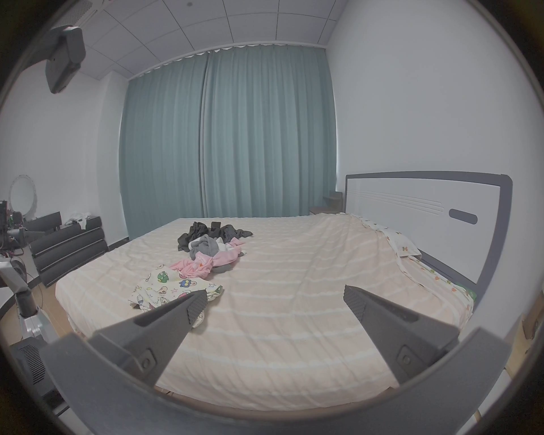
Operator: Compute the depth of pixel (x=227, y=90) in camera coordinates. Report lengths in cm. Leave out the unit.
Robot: 148
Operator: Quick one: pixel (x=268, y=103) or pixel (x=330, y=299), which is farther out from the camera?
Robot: pixel (x=268, y=103)
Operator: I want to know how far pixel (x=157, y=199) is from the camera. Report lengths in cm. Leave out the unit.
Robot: 176
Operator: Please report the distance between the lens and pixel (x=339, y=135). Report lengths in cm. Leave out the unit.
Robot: 157
